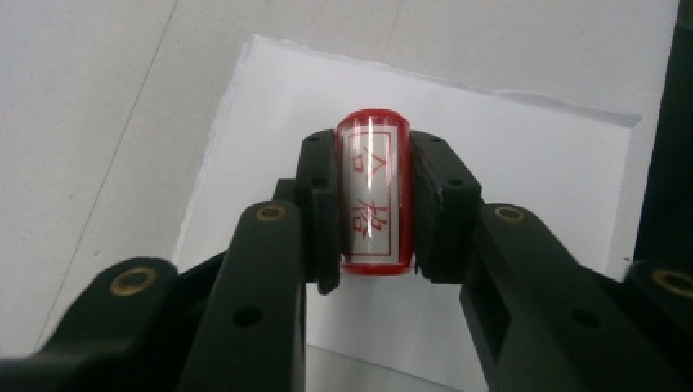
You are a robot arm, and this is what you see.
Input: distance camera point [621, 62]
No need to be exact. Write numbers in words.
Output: fourteen centimetres
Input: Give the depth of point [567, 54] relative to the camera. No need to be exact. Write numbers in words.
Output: fourteen centimetres
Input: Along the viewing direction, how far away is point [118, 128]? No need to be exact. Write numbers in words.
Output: fourteen centimetres
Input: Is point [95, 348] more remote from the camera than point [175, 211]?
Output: no
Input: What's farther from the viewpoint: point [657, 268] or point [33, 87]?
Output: point [33, 87]
